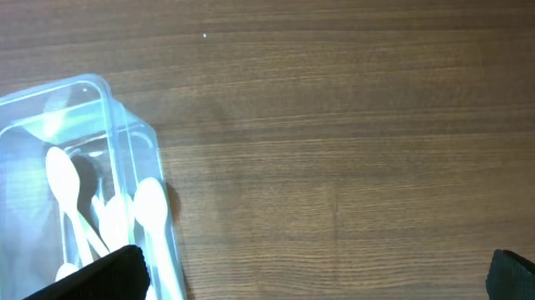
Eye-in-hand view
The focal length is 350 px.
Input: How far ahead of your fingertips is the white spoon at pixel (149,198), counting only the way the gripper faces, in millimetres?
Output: Roughly 213 mm
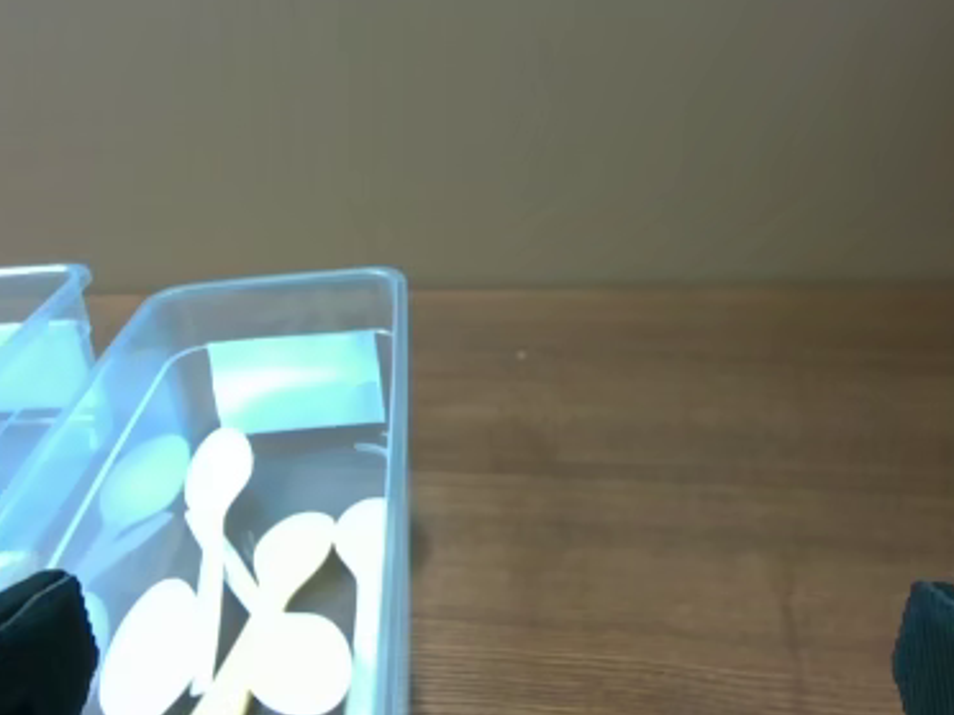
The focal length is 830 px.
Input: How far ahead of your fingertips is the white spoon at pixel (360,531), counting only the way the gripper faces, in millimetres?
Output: Roughly 229 mm
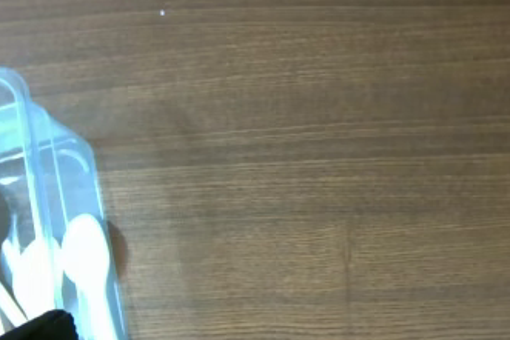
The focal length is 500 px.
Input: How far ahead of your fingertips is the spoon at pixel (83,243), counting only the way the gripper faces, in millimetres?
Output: Roughly 213 mm
